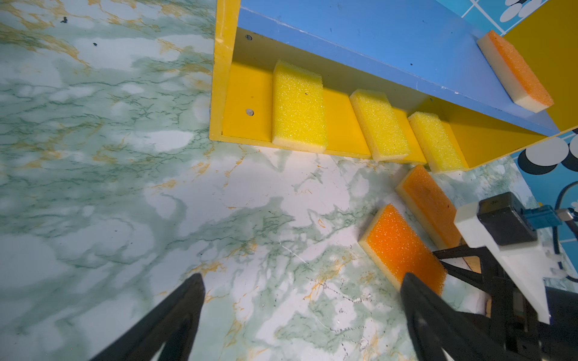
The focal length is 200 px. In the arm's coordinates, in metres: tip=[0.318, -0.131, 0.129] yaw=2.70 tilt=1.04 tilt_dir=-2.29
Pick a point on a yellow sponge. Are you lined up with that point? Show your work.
Yellow sponge: pixel (299, 123)
Going straight down, the gripper lands at: (245, 286)
Gap right in the image ~ 0.038 m
Gap up in the image ~ 0.167 m
Image right, in the arm's axes = (cos(yaw), sin(yaw)) = (cos(2.70), sin(2.70)) = (-0.904, 0.427)
Image up, in the arm's axes = (-sin(yaw), cos(yaw)) = (-0.427, -0.904)
Move = gap right * image right + gap up * image up = 0.038 * (-0.904, 0.427) + 0.167 * (-0.427, -0.904) = (-0.106, -0.135) m
Goal = tip + move = (0.318, -0.131) + (-0.106, -0.135) = (0.212, -0.266) m
Length of the move = sqrt((-0.106)**2 + (-0.135)**2) = 0.172 m
Lined up (within 0.02 m)? 0.172 >= 0.02, so no
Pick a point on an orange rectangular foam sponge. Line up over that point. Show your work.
Orange rectangular foam sponge: pixel (524, 88)
Going straight down, the gripper lands at: (245, 286)
Gap right in the image ~ 0.304 m
Gap up in the image ~ 0.215 m
Image right, in the arm's axes = (cos(yaw), sin(yaw)) = (cos(2.70), sin(2.70)) = (-0.904, 0.427)
Image up, in the arm's axes = (-sin(yaw), cos(yaw)) = (-0.427, -0.904)
Move = gap right * image right + gap up * image up = 0.304 * (-0.904, 0.427) + 0.215 * (-0.427, -0.904) = (-0.367, -0.065) m
Goal = tip + move = (0.318, -0.131) + (-0.367, -0.065) = (-0.049, -0.196) m
Length of the move = sqrt((-0.367)**2 + (-0.065)**2) = 0.373 m
Lined up to begin with (within 0.02 m)? 0.373 >= 0.02, so no
